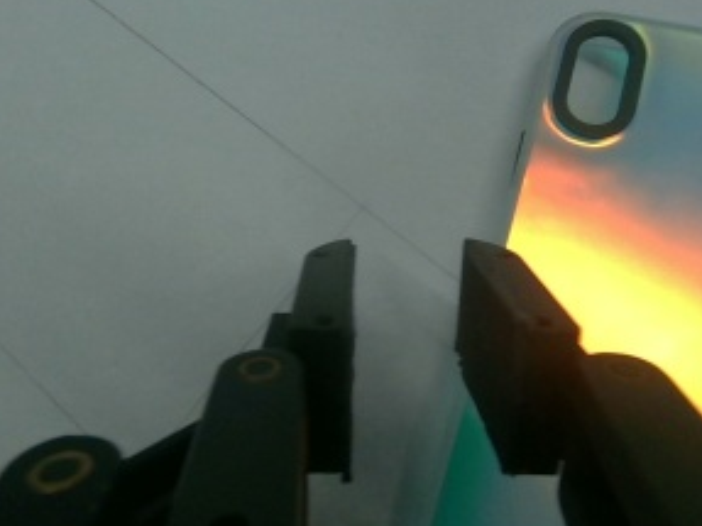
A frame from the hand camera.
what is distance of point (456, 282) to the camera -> 135 mm
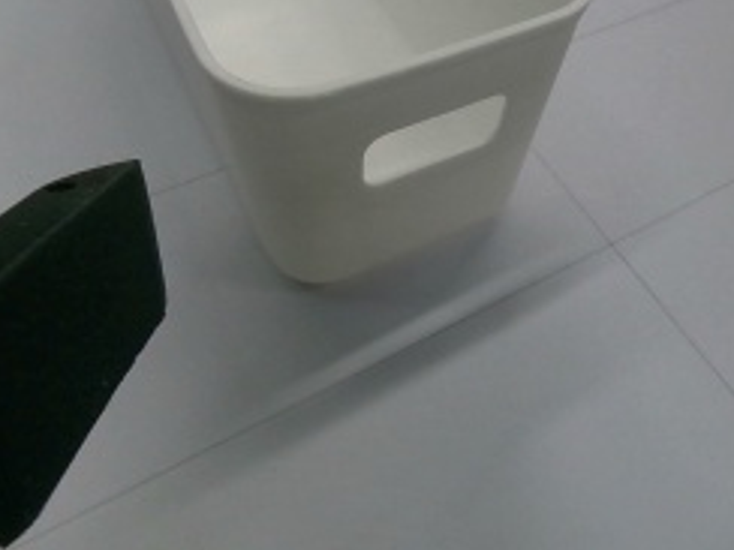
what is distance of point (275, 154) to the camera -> 149 mm
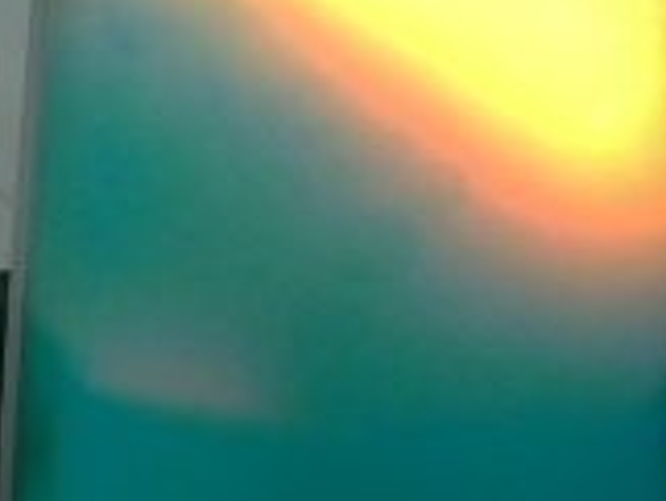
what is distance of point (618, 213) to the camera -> 84 mm
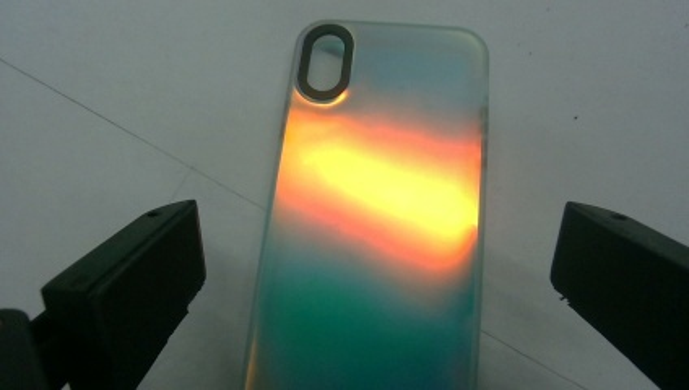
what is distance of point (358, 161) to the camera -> 133 mm
